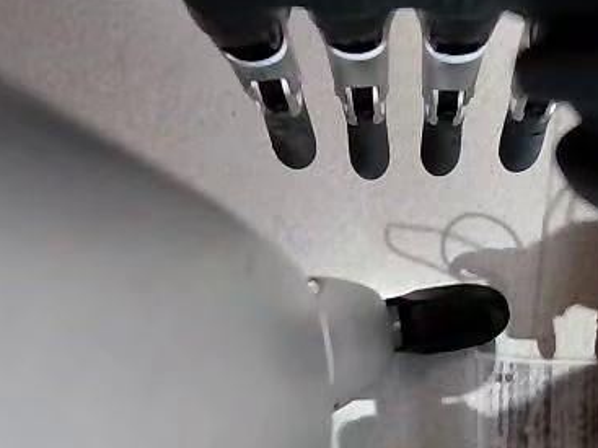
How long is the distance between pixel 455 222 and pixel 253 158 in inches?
10.16

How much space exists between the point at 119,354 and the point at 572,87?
4.05 inches

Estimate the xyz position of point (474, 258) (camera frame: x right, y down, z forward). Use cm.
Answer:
(19.9, 3.8, 55.7)

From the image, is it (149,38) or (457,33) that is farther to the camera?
(149,38)

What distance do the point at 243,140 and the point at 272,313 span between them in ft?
1.660

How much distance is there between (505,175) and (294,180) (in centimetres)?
24.9

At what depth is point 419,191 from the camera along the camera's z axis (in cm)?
59.0

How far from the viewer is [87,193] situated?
0.133 meters

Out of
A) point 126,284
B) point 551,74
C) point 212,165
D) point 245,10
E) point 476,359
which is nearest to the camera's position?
point 551,74

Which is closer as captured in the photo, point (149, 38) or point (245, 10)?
point (245, 10)

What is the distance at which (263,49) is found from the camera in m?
0.123

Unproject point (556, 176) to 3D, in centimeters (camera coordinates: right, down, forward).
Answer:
(28.6, -5.4, 54.8)

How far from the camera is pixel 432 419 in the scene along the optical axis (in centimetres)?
53.5

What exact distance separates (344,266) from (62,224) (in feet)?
1.611

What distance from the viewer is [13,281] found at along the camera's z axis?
0.106 metres

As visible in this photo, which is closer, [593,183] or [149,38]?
[593,183]

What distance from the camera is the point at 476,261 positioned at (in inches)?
21.86

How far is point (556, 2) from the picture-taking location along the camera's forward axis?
63 mm

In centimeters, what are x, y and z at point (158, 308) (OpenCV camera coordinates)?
(-3.5, 2.2, 13.2)

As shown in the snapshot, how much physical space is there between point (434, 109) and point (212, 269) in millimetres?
91

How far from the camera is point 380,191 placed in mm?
604

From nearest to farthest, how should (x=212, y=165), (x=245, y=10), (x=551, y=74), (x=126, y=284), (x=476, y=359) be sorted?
(x=551, y=74) < (x=245, y=10) < (x=126, y=284) < (x=476, y=359) < (x=212, y=165)

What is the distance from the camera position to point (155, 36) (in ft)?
2.398
